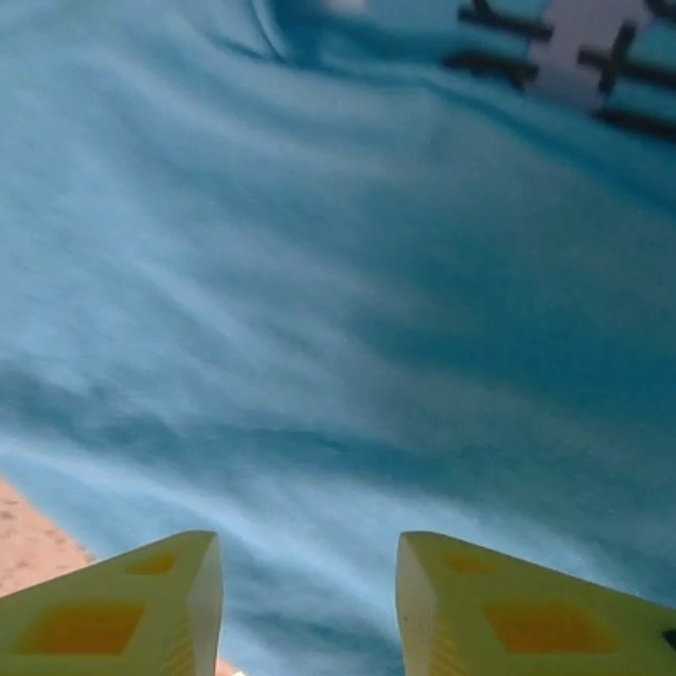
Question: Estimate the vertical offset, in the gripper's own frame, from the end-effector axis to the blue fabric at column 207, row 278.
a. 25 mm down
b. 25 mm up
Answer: b

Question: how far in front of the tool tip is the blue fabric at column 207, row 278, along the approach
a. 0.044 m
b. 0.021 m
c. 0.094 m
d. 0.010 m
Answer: a

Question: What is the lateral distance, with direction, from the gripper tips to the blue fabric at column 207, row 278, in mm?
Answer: 18 mm to the left

